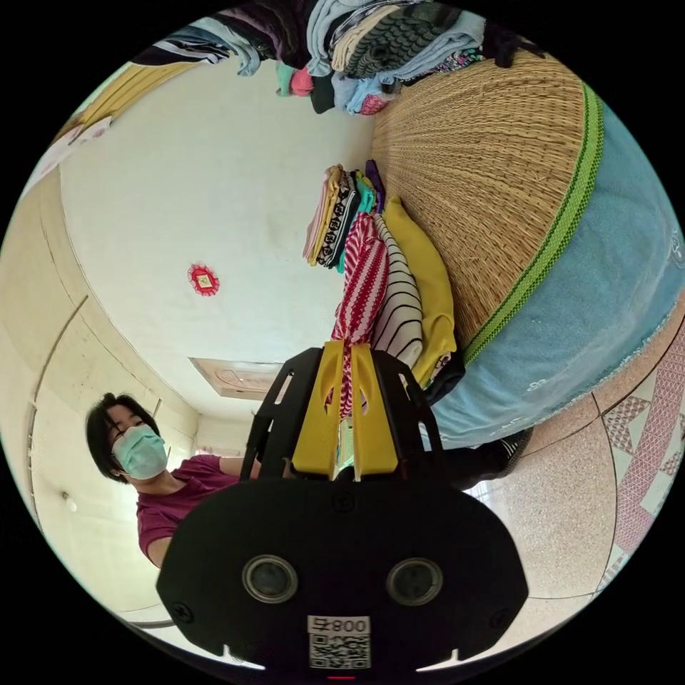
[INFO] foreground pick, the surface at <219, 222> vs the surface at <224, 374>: The surface at <219, 222>.
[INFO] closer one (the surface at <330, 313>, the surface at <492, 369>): The surface at <492, 369>.
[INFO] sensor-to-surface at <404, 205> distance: 40.9 centimeters.
